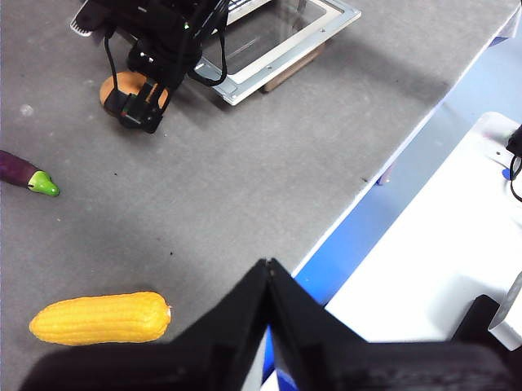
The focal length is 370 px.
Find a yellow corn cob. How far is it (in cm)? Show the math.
Location: (134, 317)
Endpoints: (30, 322), (170, 315)
Size in pixels = √((170 - 30)² + (322 - 315)²) = 140 px
Real size ≈ 13.4 cm
Depth = focal length × real size / size in pixels = 370 × 13.4 / 140 = 35.4 cm
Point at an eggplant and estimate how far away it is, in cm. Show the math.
Location: (17, 171)
Endpoints: (24, 186), (32, 164)
Size in pixels = √((32 - 24)² + (186 - 164)²) = 23 px
Real size ≈ 2.8 cm
Depth = focal length × real size / size in pixels = 370 × 2.8 / 23 = 45.0 cm
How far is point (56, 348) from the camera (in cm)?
38.0
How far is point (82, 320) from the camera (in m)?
0.353
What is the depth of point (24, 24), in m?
0.604
